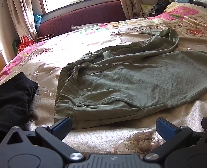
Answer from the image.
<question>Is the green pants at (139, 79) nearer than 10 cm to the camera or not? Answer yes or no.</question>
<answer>No.</answer>
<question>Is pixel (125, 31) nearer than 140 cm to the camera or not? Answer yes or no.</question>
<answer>Yes.</answer>
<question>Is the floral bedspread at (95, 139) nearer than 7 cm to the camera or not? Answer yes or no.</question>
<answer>No.</answer>
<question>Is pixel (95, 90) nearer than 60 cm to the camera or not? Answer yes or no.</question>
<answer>Yes.</answer>
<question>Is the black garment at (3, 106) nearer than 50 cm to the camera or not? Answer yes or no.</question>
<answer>Yes.</answer>
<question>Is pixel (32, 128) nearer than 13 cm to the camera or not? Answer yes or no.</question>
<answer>No.</answer>
